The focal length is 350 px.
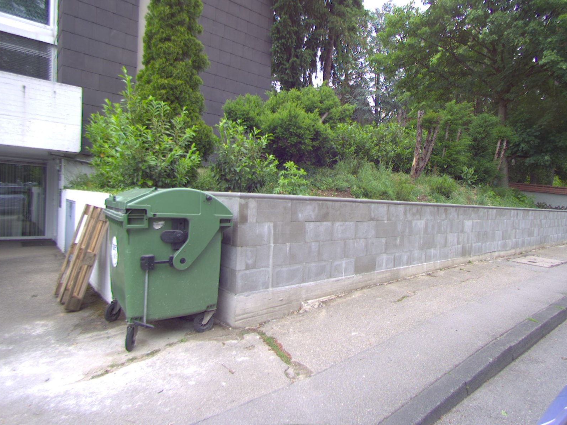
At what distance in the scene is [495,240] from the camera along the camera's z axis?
8.23 m

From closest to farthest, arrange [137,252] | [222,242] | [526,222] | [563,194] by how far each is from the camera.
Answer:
[137,252], [222,242], [526,222], [563,194]

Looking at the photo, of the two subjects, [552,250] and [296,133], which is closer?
[296,133]

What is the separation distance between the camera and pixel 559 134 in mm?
16159

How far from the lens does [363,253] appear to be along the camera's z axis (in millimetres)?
5111

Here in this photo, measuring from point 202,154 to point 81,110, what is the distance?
3847 mm

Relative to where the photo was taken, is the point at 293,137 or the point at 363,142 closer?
the point at 293,137

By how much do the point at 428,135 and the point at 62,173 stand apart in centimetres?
976

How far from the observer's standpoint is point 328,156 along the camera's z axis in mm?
10147

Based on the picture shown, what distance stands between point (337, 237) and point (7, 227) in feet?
29.8

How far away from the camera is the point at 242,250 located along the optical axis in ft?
12.6

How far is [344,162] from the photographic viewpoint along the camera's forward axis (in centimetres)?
837

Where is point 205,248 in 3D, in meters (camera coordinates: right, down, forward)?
(-0.76, 0.33, 3.45)

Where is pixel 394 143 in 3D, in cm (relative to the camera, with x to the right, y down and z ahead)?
(387, -232, 1205)

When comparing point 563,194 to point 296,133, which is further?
point 563,194

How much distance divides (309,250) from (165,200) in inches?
74.9

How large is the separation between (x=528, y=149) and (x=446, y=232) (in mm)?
14566

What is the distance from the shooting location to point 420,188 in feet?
32.0

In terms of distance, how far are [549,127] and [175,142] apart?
18.7 m

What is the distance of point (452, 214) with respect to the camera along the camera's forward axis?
268 inches

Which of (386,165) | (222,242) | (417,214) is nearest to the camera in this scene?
(222,242)

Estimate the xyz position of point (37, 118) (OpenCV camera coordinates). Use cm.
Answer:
(-484, -178, 713)

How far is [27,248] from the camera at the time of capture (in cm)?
788
